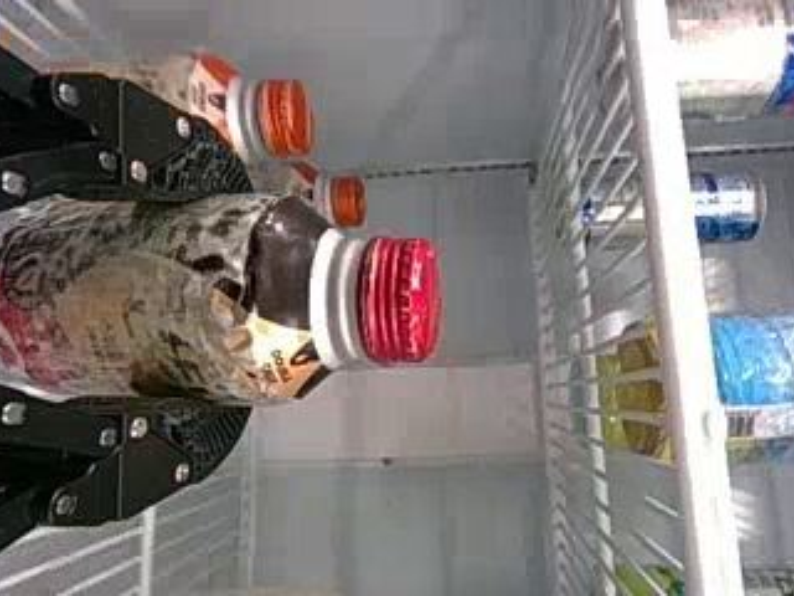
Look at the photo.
<question>To keep a tool well away from the ribbed red cap seen at <400, 294>, on which side of the bottle seen at <214, 299> should it wait, right or left in the image?</question>
<answer>left</answer>
<question>Which direction, left or right, must x grow across the image so that the bottle seen at <214, 299> gets a smaller x than the ribbed red cap seen at <400, 294>?</question>
<answer>right</answer>
